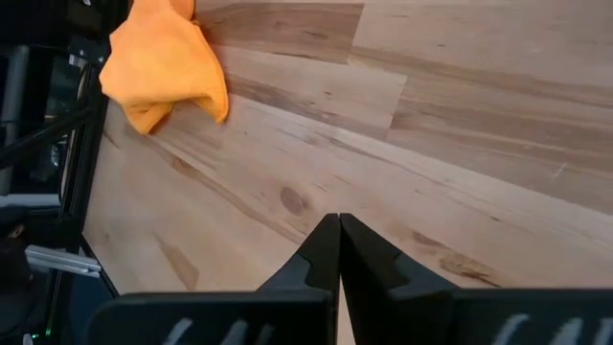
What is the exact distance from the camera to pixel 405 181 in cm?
19.0

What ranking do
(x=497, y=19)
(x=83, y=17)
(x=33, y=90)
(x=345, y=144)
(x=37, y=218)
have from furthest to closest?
(x=33, y=90) > (x=37, y=218) > (x=83, y=17) > (x=345, y=144) > (x=497, y=19)

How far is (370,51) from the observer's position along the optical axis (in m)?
0.210

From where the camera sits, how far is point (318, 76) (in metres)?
0.237

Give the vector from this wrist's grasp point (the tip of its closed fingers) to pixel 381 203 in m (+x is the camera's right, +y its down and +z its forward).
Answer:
(0.034, 0.000, 0.089)

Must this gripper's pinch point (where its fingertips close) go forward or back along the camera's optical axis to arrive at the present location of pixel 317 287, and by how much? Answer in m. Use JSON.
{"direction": "back", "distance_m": 0.050}

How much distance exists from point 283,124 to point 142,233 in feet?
0.883

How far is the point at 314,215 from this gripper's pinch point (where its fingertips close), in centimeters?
12.2

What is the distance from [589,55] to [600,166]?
51mm

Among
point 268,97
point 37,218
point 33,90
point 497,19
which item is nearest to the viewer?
point 497,19

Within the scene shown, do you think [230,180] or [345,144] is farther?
[230,180]

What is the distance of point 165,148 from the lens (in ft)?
1.237

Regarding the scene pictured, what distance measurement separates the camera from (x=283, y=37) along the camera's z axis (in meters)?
0.263

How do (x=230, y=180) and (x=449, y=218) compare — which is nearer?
(x=449, y=218)

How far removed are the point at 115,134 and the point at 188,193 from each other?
0.769ft

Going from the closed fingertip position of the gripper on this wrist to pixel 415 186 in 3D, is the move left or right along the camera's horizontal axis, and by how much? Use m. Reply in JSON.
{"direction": "right", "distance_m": 0.051}

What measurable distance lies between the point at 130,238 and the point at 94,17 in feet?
1.107

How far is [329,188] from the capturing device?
0.733 feet

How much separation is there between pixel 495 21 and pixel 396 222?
12.3cm

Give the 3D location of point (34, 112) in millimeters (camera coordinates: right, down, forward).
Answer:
(-645, -143, 718)

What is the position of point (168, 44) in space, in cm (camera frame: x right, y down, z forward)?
(-15.4, -13.8, 33.1)

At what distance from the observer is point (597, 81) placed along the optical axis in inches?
5.43

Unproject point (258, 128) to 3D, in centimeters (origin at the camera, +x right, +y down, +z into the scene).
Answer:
(-4.7, -4.0, 27.6)

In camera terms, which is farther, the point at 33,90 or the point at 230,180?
the point at 33,90

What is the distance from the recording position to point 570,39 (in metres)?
0.145

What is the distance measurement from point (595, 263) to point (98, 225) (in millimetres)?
595

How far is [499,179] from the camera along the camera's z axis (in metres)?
0.159
